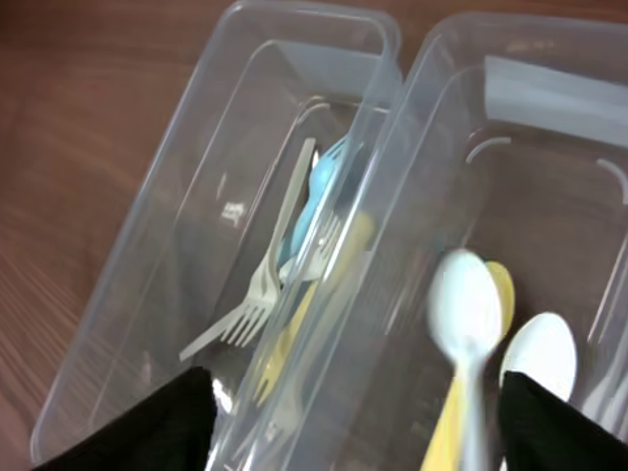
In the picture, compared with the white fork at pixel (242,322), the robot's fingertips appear lower.
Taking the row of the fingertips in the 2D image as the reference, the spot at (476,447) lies below it.
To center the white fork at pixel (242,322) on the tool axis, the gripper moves 0.084 m to the left and 0.116 m down.
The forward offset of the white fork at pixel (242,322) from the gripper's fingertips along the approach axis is 0.183 m.
